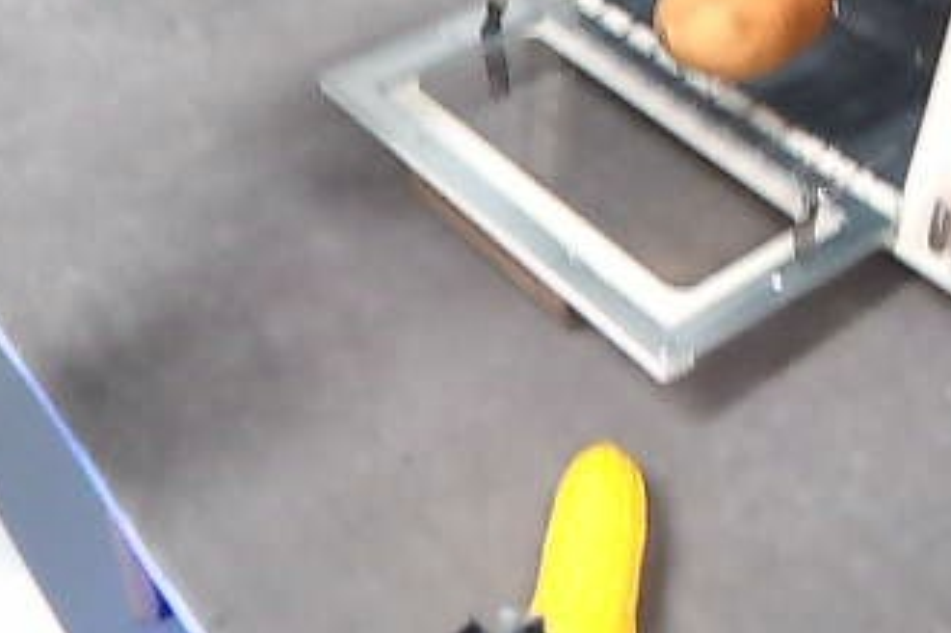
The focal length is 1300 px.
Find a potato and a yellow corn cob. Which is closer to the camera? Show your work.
Potato: pixel (735, 13), depth ≈ 61.6 cm
Yellow corn cob: pixel (588, 585), depth ≈ 53.2 cm
Compare the depths: 53.2 < 61.6
Answer: yellow corn cob
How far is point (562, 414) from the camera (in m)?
0.636
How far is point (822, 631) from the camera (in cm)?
56.0
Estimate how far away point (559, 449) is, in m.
0.623
